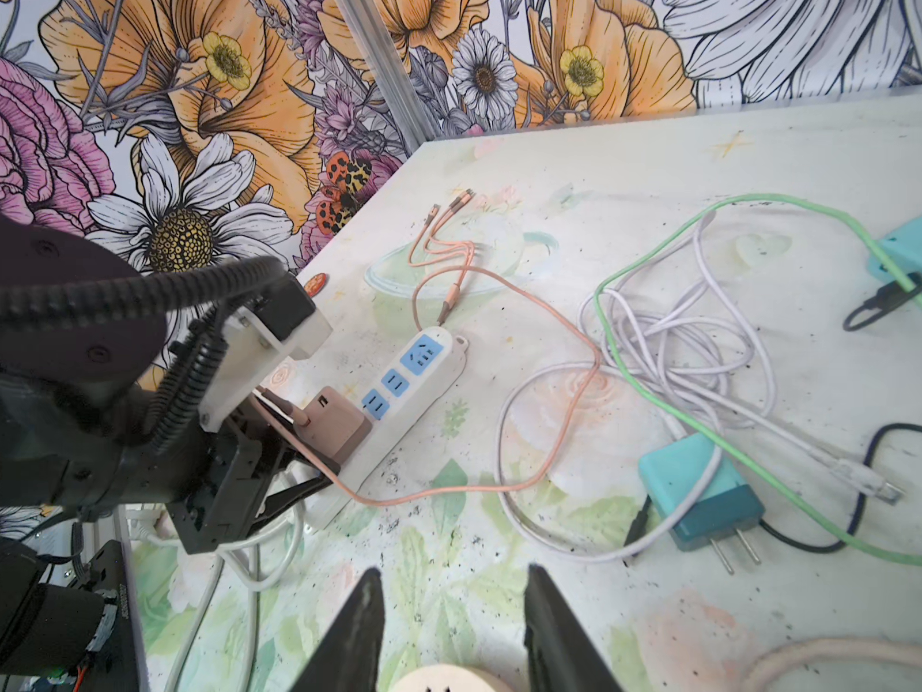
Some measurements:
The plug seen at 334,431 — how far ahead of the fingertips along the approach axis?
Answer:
Something like 18.3 centimeters.
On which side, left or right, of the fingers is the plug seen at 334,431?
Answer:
I'd say left.
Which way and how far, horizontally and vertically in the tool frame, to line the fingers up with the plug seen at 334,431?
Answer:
Move 8.7 centimeters to the left and 8.8 centimeters down.
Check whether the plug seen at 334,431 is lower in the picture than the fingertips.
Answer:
No.
